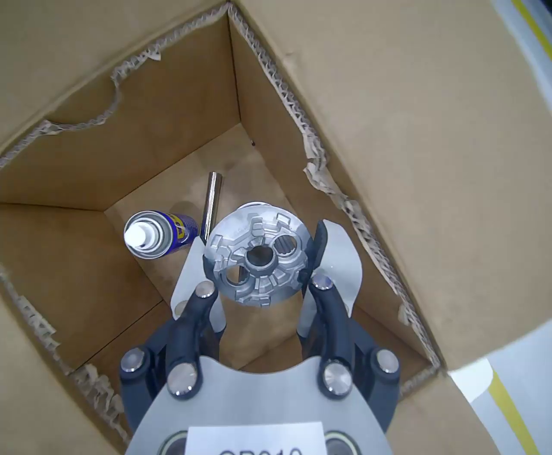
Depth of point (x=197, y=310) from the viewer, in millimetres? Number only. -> 82
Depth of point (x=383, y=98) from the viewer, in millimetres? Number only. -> 119
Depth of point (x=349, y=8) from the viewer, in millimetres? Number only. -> 112
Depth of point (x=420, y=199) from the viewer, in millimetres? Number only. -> 126
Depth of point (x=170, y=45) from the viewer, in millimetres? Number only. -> 127
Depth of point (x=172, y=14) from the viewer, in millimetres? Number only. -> 115
